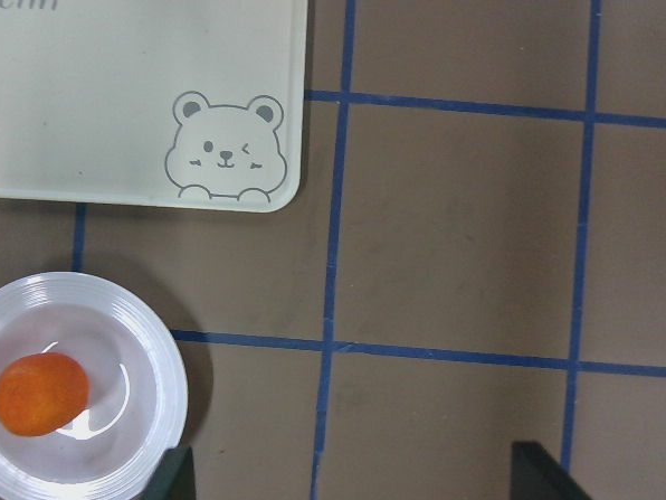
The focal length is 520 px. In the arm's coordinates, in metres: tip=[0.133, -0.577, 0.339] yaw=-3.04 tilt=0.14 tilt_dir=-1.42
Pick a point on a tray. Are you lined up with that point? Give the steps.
Tray: pixel (165, 103)
Spot straight below the gripper: (327, 346)
Offset right in the image ~ -0.152 m
Offset up in the image ~ 0.236 m
Image right, in the arm's axes = (cos(yaw), sin(yaw)) = (cos(-3.04), sin(-3.04)) = (-0.995, -0.101)
Image up, in the arm's axes = (-sin(yaw), cos(yaw)) = (0.101, -0.995)
Move = offset right * image right + offset up * image up = -0.152 * (-0.995, -0.101) + 0.236 * (0.101, -0.995) = (0.175, -0.219) m
Goal = tip + move = (0.133, -0.577) + (0.175, -0.219) = (0.308, -0.796) m
Distance to move = sqrt(0.175**2 + (-0.219)**2) = 0.280 m
Lined up (within 0.02 m)? 0.280 >= 0.02, so no
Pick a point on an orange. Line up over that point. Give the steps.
Orange: pixel (41, 392)
Spot straight below the gripper: (327, 346)
Offset right in the image ~ -0.242 m
Offset up in the image ~ -0.028 m
Image right, in the arm's axes = (cos(yaw), sin(yaw)) = (cos(-3.04), sin(-3.04)) = (-0.995, -0.101)
Image up, in the arm's axes = (-sin(yaw), cos(yaw)) = (0.101, -0.995)
Move = offset right * image right + offset up * image up = -0.242 * (-0.995, -0.101) + (-0.028) * (0.101, -0.995) = (0.238, 0.052) m
Goal = tip + move = (0.133, -0.577) + (0.238, 0.052) = (0.371, -0.525) m
Distance to move = sqrt(0.238**2 + 0.052**2) = 0.244 m
Lined up before moving (within 0.02 m)? 0.244 >= 0.02, so no
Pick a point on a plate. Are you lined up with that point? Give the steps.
Plate: pixel (83, 469)
Spot straight below the gripper: (327, 346)
Offset right in the image ~ -0.234 m
Offset up in the image ~ -0.111 m
Image right, in the arm's axes = (cos(yaw), sin(yaw)) = (cos(-3.04), sin(-3.04)) = (-0.995, -0.101)
Image up, in the arm's axes = (-sin(yaw), cos(yaw)) = (0.101, -0.995)
Move = offset right * image right + offset up * image up = -0.234 * (-0.995, -0.101) + (-0.111) * (0.101, -0.995) = (0.222, 0.134) m
Goal = tip + move = (0.133, -0.577) + (0.222, 0.134) = (0.355, -0.443) m
Distance to move = sqrt(0.222**2 + 0.134**2) = 0.259 m
Lined up (within 0.02 m)? 0.259 >= 0.02, so no
